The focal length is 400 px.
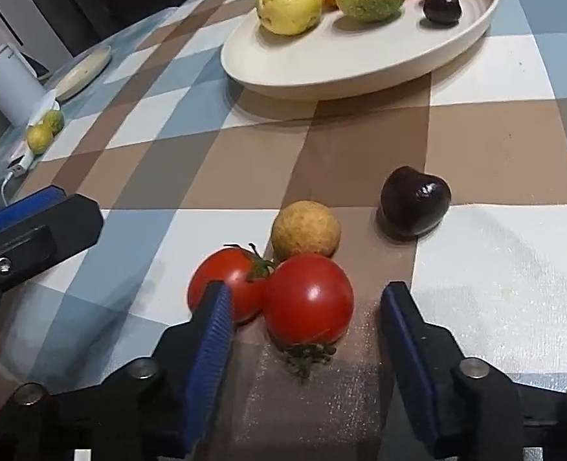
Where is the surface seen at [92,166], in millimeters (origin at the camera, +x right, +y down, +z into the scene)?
(-161, -51, 304)

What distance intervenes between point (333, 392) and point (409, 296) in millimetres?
42

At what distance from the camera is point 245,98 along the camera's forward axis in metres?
0.259

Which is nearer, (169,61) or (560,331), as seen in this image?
(560,331)

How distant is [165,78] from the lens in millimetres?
349

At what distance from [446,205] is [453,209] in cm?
1.4

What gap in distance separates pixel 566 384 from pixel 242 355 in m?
0.115

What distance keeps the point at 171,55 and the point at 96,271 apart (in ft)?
0.893

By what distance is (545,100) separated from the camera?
0.501 ft

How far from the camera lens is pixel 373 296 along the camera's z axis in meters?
0.139

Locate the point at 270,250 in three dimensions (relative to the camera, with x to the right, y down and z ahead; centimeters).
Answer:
(-0.6, 0.9, 17.2)

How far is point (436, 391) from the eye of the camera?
75 millimetres

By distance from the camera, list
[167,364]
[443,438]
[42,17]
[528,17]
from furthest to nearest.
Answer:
[42,17], [528,17], [167,364], [443,438]

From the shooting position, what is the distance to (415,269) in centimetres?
13.8

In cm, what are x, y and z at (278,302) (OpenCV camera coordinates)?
(-0.2, 2.3, 12.4)

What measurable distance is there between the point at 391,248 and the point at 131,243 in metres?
0.147

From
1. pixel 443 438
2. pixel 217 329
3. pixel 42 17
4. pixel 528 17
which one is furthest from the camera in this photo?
pixel 42 17

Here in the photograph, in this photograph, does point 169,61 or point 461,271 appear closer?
point 461,271

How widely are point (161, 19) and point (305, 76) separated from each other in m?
0.842

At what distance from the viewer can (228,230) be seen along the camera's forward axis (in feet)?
0.623

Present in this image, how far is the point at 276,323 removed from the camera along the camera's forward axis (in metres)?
0.124

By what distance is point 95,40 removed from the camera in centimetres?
236.9

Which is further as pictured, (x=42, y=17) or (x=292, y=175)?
(x=42, y=17)
